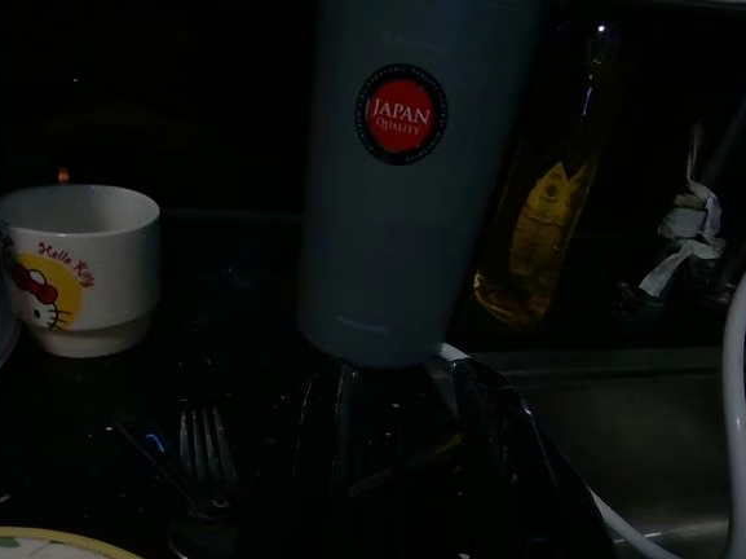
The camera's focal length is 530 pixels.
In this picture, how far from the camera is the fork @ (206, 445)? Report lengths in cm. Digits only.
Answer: 24.9
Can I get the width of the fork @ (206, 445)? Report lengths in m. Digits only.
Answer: 0.023
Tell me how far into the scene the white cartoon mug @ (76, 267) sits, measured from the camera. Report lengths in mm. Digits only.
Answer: 263
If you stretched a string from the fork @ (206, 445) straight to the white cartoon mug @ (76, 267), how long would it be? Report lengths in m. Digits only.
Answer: 0.110
